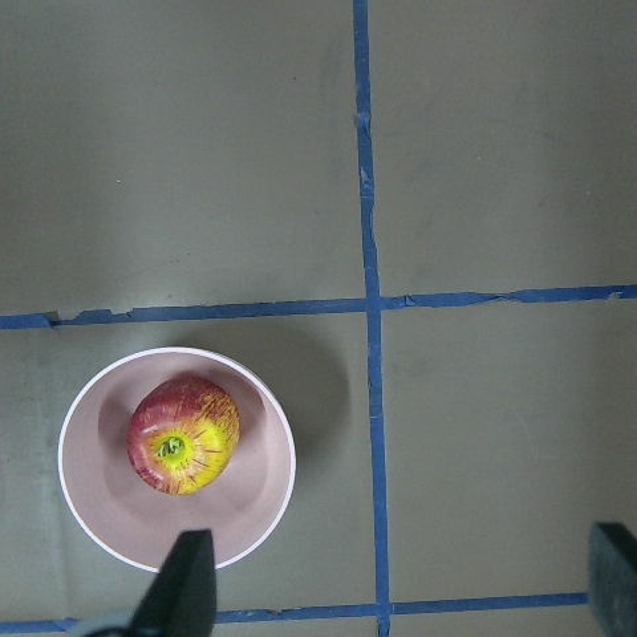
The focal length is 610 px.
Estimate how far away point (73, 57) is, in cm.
42.1
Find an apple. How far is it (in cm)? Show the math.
Pixel: (185, 425)
Opposite edges: (155, 488), (209, 380)
Apparent span = sqrt((209 - 155)^2 + (488 - 380)^2) = 121 px
Physical span: about 7.8 cm
Distance from the camera = focal length * physical span / apparent span = 610 * 7.8 / 121 = 39.3 cm
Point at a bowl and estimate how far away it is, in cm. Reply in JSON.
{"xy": [134, 520], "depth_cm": 42.3}
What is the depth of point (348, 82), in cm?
42.6
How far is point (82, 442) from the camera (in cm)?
40.2
